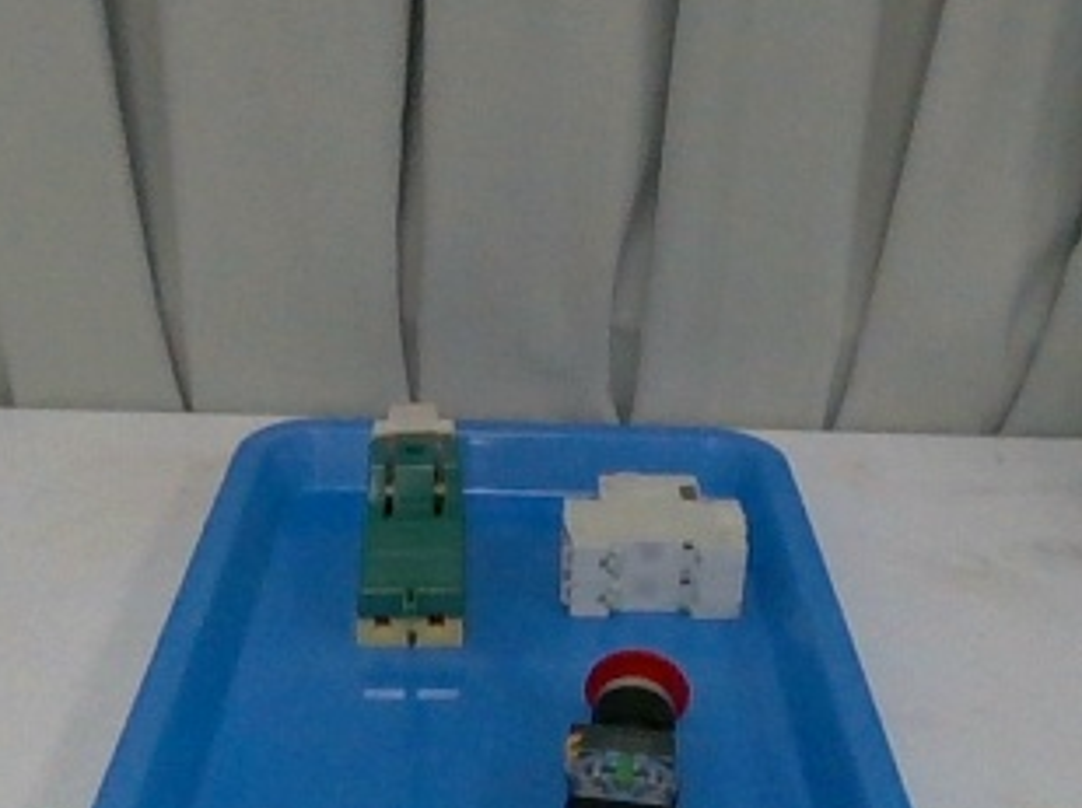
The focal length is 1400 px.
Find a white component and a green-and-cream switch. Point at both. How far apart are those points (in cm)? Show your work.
White component: at (649, 550), depth ≈ 58.3 cm
Green-and-cream switch: at (411, 529), depth ≈ 59.3 cm
Gap in the image plane ≈ 10.0 cm
Depth gap = 59.3 - 58.3 = 1.0 cm
Straight-line distance = √(gap in the image plane² + depth gap²) = √(10.0² + 1.0²) = 10.0 cm
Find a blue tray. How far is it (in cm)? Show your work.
Position in the image: (288, 771)
Edges: (152, 667), (866, 683)
Span in pixels = √((866 - 152)² + (683 - 667)²) = 714 px
Real span ≈ 26.2 cm
Distance from the camera = focal length · real span / span in pixels = 1400 · 26.2 / 714 = 51.4 cm
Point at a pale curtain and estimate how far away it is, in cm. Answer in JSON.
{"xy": [250, 33], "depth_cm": 64.1}
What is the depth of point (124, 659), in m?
0.57
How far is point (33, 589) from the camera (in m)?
0.62
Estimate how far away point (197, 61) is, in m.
0.65
